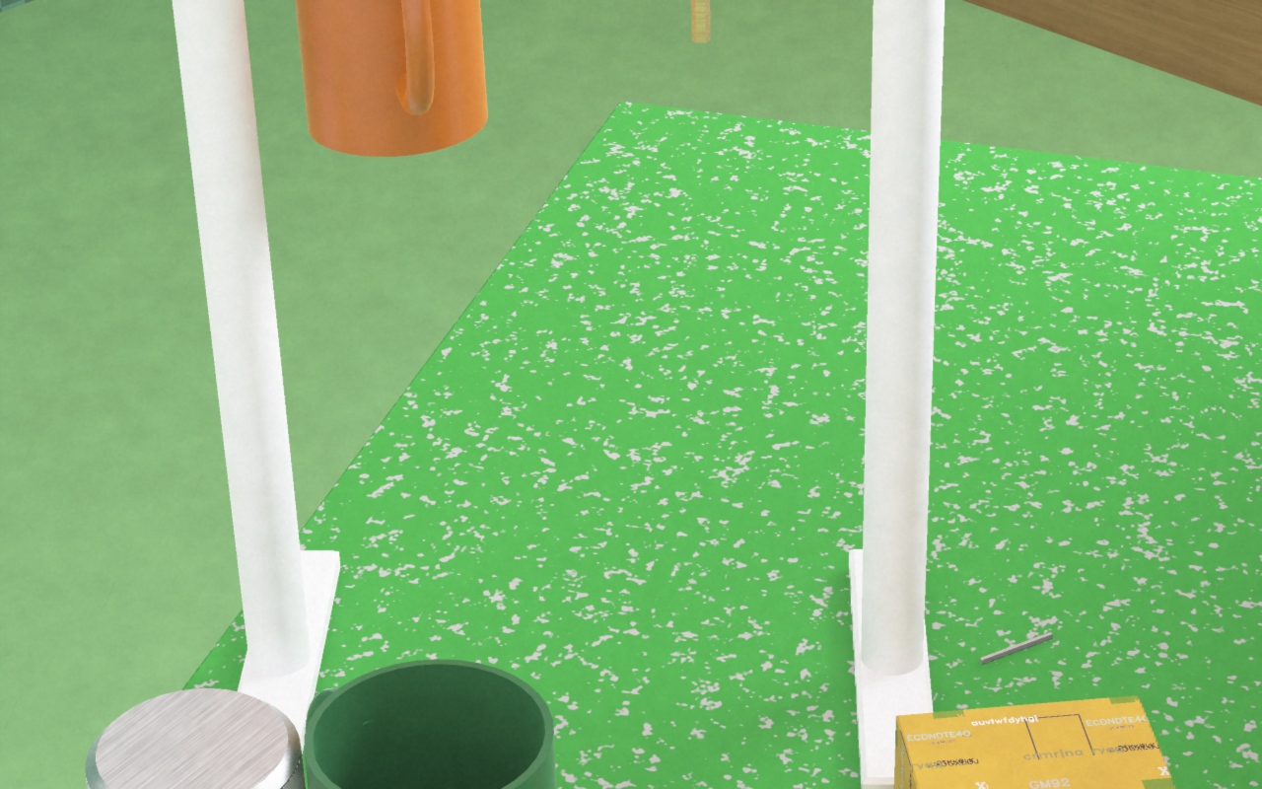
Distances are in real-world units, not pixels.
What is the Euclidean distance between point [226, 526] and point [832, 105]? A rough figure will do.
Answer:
Roughly 1.1 metres
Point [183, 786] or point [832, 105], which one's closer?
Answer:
Point [183, 786]
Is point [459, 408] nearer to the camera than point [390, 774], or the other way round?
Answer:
Point [390, 774]
